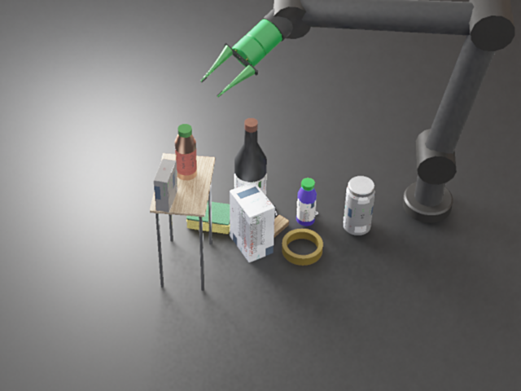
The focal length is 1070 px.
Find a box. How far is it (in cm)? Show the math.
Pixel: (165, 185)
Edge pixels: (165, 159), (165, 211)
Size in the image = 211 - 159 = 52 px
Actual size: about 10.9 cm
Distance = focal length * actual size / size in the image = 1070 * 10.9 / 52 = 224.3 cm
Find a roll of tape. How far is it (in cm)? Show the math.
Pixel: (302, 258)
Edge pixels: (282, 247), (321, 247)
Size in the image = 321 - 282 = 39 px
Actual size: about 9.4 cm
Distance = focal length * actual size / size in the image = 1070 * 9.4 / 39 = 257.9 cm
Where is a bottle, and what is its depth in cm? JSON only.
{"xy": [306, 203], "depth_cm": 253.7}
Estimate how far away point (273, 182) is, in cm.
270.0
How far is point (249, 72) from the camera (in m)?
2.440
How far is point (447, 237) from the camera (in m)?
2.573
